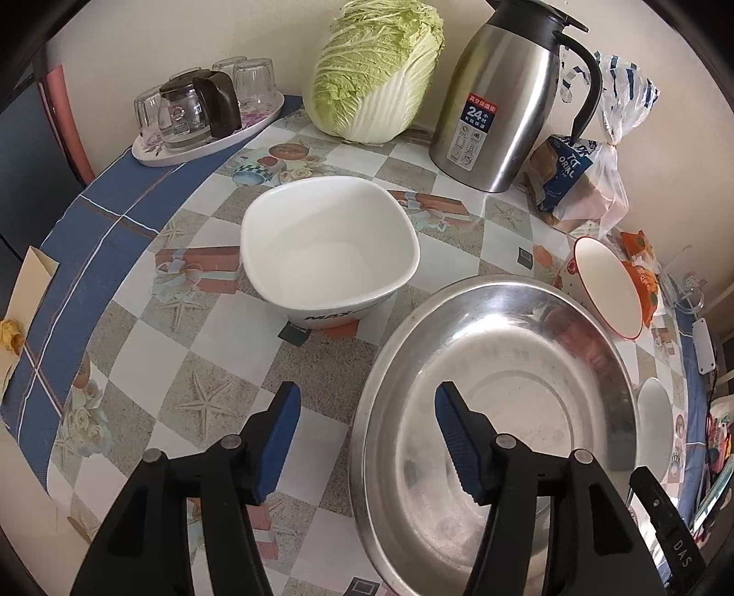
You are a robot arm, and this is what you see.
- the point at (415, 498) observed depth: 0.13 meters
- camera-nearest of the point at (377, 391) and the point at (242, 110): the point at (377, 391)
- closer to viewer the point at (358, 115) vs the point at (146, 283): the point at (146, 283)
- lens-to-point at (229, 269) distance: 0.22 meters
